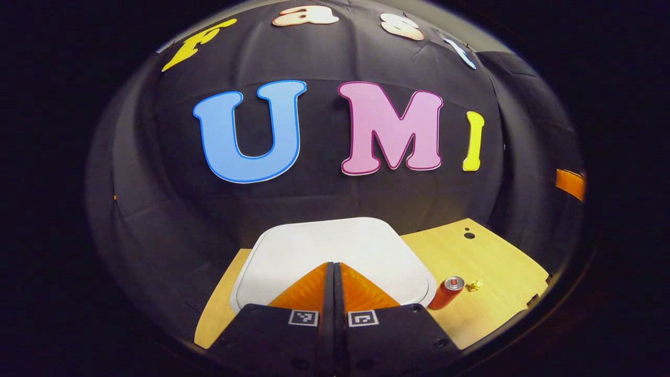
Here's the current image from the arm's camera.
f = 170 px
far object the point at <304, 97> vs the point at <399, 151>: The point at <399, 151>
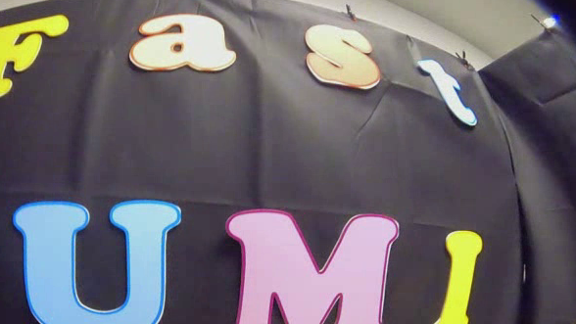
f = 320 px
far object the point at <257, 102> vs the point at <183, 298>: The point at <257, 102>
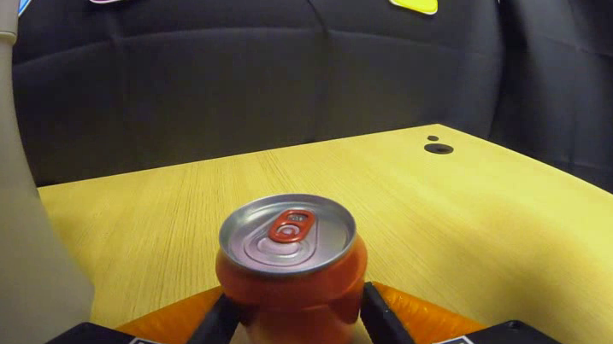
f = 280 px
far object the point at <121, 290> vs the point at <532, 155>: The point at <532, 155>
